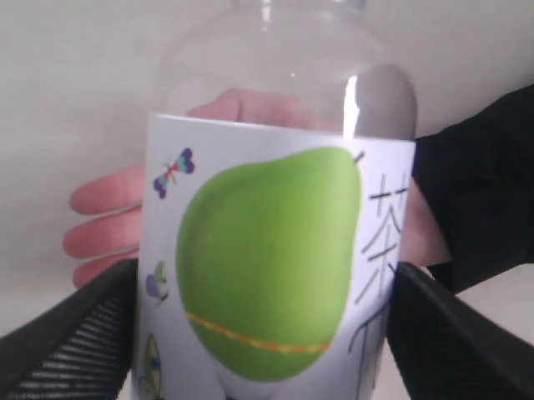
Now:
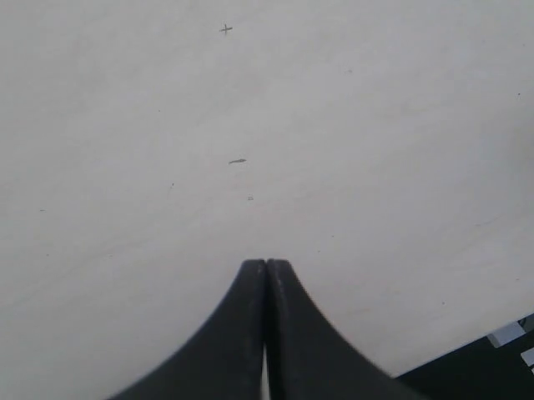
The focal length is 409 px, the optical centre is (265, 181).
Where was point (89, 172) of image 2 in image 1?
out of view
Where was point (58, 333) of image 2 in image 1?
out of view
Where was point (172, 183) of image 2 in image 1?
out of view
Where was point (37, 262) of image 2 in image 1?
out of view
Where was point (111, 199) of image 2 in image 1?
out of view
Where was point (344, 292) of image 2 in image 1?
out of view
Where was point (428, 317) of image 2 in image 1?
out of view
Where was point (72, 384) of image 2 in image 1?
out of view
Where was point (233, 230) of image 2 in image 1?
out of view
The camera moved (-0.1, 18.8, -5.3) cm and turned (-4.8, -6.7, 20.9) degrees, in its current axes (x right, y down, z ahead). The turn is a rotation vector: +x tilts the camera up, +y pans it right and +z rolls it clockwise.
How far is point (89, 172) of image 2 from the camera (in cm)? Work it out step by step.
In image 1: out of view, so can't triangulate
Depth ~ 33.7 cm
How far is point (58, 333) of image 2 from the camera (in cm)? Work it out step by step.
In image 1: out of view, so can't triangulate
Depth ~ 34.5 cm
